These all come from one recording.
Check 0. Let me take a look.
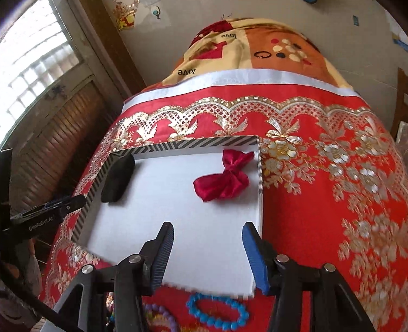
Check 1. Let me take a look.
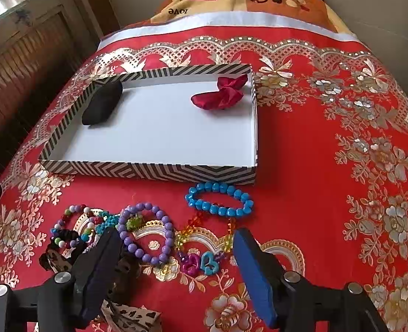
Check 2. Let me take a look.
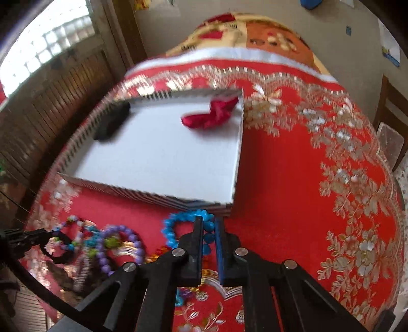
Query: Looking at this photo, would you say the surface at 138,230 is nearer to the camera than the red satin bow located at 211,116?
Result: Yes.
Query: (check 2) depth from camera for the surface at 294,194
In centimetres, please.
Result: 16.4
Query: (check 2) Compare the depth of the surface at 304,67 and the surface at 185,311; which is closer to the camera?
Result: surface at 185,311
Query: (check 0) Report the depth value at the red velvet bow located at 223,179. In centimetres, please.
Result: 22.9
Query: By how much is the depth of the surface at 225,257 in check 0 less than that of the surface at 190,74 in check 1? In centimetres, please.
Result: 21.4
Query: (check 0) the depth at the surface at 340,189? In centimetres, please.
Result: 18.9
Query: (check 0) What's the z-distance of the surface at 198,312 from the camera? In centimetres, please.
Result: 13.7
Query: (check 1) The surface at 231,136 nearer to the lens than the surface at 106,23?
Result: Yes.
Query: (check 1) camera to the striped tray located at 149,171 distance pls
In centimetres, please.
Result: 26.3
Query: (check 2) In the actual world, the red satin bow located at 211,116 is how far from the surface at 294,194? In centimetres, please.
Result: 15.7
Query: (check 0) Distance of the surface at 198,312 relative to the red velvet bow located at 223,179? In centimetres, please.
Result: 17.7
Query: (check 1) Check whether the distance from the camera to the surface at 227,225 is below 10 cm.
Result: No.
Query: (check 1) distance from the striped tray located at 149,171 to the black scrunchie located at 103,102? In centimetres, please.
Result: 19.9
